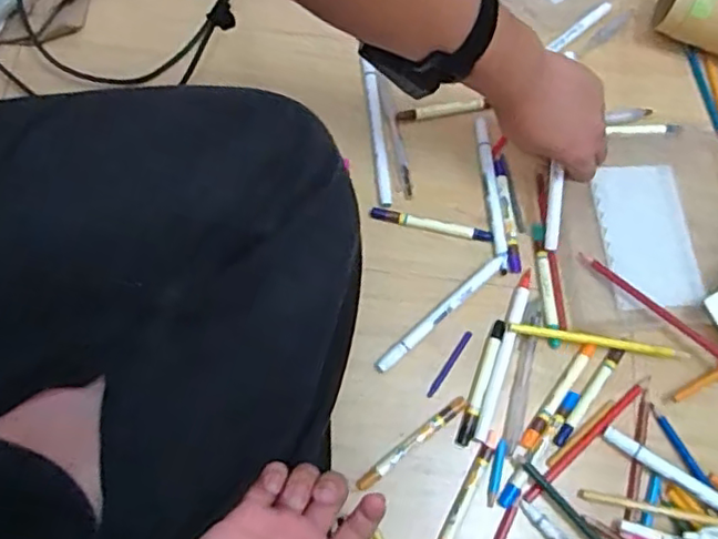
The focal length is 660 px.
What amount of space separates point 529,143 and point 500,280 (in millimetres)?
119

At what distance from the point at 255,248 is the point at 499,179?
0.930ft

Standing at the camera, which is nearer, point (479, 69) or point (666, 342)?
point (479, 69)

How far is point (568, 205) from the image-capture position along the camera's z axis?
1.973ft

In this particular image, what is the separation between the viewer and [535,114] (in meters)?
0.508

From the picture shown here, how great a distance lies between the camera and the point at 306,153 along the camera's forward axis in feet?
1.407

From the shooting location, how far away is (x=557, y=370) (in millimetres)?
551

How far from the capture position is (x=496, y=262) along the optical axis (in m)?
0.575

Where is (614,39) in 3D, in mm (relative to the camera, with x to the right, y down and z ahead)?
(256, -231, 665)

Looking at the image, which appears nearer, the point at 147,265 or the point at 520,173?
the point at 147,265

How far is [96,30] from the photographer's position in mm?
633

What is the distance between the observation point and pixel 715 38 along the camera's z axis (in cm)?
63.9

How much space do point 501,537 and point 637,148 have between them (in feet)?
1.225

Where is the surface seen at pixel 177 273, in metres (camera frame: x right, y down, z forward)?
(-0.109, 0.002, 0.397)

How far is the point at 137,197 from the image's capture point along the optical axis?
0.386 meters

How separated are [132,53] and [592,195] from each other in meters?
0.451

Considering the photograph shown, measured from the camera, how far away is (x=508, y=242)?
587 mm

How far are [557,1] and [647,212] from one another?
0.241 metres

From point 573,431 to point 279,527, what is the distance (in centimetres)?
25.4

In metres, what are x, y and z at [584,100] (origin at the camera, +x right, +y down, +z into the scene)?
(0.172, -0.129, 0.506)

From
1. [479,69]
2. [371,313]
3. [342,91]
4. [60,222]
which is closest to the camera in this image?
[60,222]

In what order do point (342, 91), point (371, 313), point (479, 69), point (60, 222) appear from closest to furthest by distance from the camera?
point (60, 222) → point (479, 69) → point (371, 313) → point (342, 91)

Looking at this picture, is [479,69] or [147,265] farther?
[479,69]
